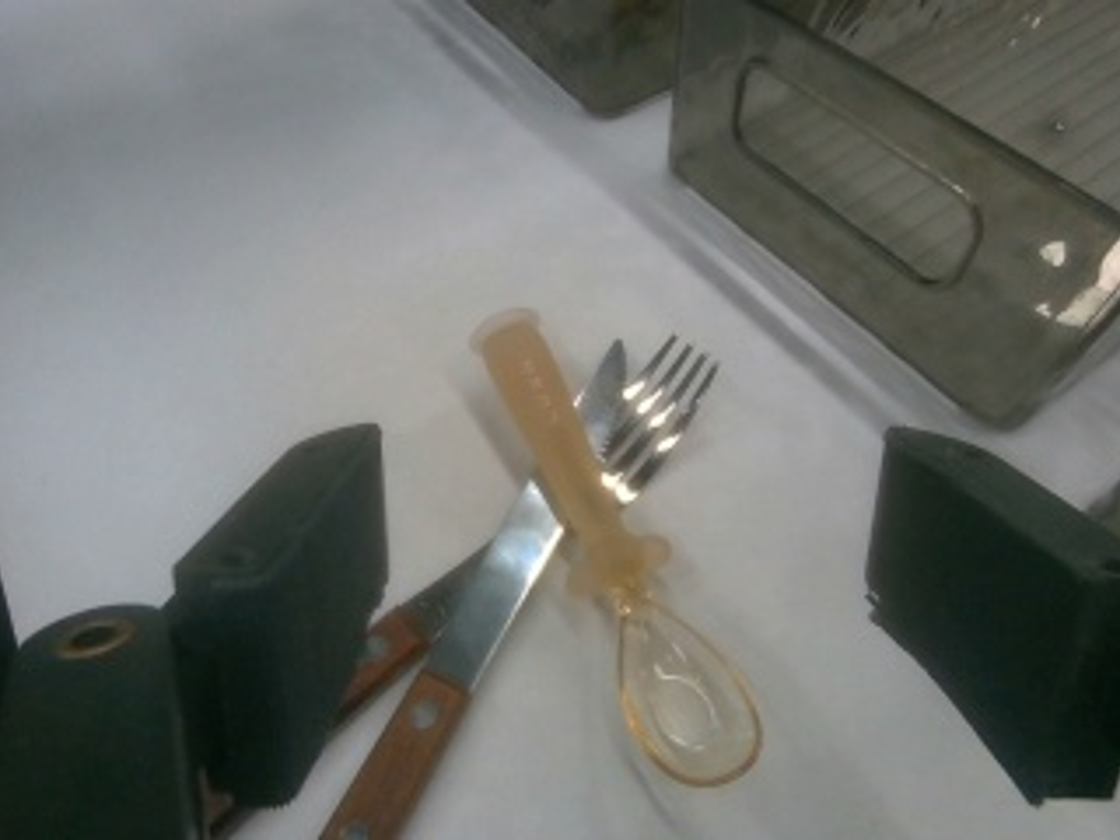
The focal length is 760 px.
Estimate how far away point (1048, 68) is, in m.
0.304
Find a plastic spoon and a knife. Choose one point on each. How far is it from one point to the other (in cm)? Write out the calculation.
Plastic spoon: at (691, 712), depth ≈ 17.7 cm
Knife: at (383, 796), depth ≈ 16.0 cm
Offset in the image plane ≈ 6.9 cm
Depth offset = 17.7 - 16.0 = 1.7 cm
Distance = √(offset in the image plane² + depth offset²) = √(6.9² + 1.7²) = 7.1 cm
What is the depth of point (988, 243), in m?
0.181
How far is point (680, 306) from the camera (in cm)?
24.5
